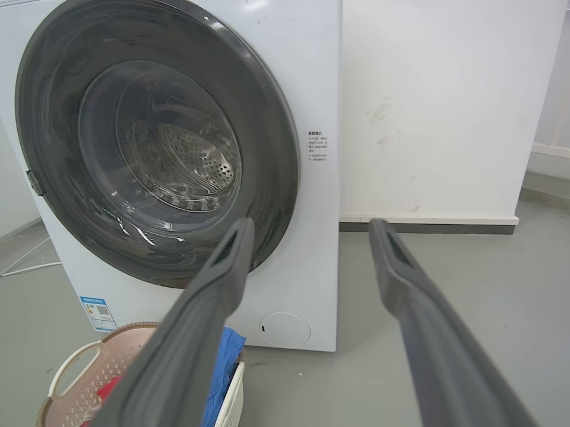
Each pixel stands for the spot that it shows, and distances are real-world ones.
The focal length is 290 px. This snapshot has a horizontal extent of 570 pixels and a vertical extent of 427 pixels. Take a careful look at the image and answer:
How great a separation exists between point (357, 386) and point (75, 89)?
756mm

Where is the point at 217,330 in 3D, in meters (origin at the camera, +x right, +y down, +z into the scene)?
(-0.018, 0.031, 0.079)

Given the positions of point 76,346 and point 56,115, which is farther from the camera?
point 76,346

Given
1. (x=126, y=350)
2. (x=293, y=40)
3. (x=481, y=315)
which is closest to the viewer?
(x=293, y=40)

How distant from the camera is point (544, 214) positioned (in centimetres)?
116.3

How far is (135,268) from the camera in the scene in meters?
0.585

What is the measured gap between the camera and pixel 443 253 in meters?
1.000

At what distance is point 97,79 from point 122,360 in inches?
20.86

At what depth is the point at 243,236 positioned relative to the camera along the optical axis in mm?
101

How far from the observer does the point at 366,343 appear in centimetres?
70.3

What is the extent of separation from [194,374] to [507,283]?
1049 millimetres

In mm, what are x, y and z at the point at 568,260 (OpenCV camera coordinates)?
(944, 156, 895)

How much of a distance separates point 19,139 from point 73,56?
18.5cm

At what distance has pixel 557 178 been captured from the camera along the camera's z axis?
1324mm

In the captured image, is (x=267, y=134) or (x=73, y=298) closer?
(x=267, y=134)

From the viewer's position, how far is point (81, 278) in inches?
26.97

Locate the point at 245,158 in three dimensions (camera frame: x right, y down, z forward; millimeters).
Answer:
(-62, -86, 462)

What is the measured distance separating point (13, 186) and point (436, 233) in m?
1.710

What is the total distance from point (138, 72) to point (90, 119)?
14.3 cm

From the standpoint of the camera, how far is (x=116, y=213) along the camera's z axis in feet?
1.903

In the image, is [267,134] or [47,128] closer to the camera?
[267,134]

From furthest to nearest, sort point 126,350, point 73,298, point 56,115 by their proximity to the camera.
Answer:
point 73,298 > point 126,350 > point 56,115

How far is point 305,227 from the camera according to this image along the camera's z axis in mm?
519
